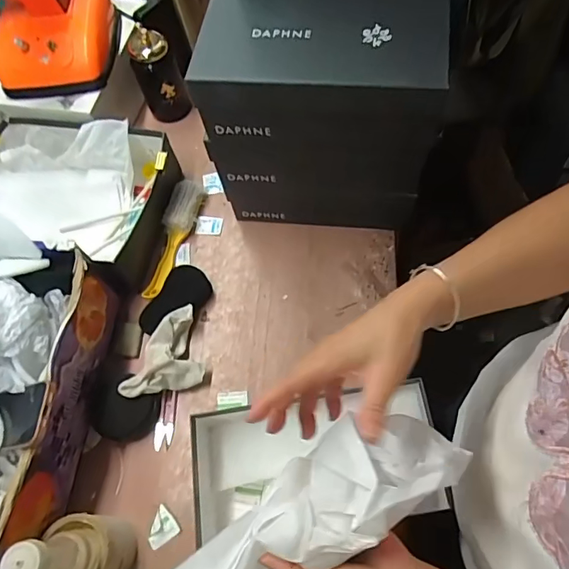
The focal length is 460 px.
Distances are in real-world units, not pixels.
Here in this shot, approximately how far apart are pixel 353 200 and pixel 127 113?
0.523 metres

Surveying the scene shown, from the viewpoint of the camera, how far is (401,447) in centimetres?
35.3

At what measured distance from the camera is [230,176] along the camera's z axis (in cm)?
70.9

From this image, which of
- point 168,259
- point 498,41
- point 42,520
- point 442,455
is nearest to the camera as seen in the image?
point 442,455

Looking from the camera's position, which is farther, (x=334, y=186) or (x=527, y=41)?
(x=527, y=41)

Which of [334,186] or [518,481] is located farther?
[334,186]

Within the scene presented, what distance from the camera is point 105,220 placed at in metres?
0.807

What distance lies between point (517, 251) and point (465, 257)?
4.1 centimetres

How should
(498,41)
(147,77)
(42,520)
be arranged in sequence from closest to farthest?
(42,520), (147,77), (498,41)

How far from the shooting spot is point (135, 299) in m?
0.753

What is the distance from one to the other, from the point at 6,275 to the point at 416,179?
566mm

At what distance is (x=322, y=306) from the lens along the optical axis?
72.5 cm

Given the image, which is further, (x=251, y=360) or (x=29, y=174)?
(x=29, y=174)

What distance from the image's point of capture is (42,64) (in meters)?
0.797

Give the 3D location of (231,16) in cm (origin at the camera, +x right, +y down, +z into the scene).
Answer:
(-6.2, -32.2, 59.4)

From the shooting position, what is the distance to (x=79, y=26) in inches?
31.06

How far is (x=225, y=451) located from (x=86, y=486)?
197 millimetres

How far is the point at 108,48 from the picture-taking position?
2.750 feet

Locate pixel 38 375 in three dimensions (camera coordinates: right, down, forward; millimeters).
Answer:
(-305, 116, 587)

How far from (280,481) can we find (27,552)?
0.256 meters

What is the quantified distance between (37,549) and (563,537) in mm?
456

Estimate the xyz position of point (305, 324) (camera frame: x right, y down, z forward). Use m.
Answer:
(0.034, 0.065, 0.718)

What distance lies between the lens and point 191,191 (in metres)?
0.795
